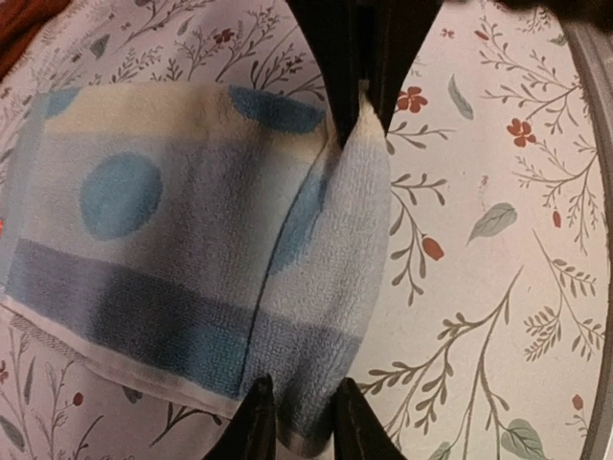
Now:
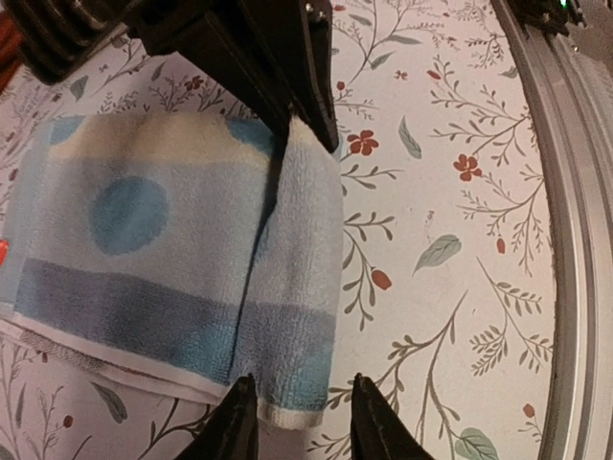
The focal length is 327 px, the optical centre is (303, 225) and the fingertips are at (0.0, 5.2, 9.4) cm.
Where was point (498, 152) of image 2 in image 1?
[551, 120]
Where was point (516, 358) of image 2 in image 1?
[569, 344]
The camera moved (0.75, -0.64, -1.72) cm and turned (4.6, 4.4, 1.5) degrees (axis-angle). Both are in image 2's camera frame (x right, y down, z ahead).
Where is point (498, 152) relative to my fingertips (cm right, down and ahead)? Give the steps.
Match in image 1: (551, 120)
Lens distortion: too large to triangulate
Estimated depth: about 17.5 cm
Right of the camera: about 12.1 cm
Down from the camera: about -4.5 cm
Offset = (right, down, depth) - fingertips = (12.1, -4.5, 17.5) - (0.0, 5.2, 9.4) = (12.1, -9.7, 8.1) cm
Between the fingers? no
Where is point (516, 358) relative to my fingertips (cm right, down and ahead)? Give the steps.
Match in image 1: (569, 344)
Lens distortion: too large to triangulate
Estimated depth: about 12.7 cm
Right of the camera: about 10.4 cm
Down from the camera: about 6.5 cm
Offset = (right, down, depth) - fingertips = (10.4, 6.5, 12.7) - (0.0, 5.2, 9.4) = (10.4, 1.3, 3.3) cm
Between the fingers? no
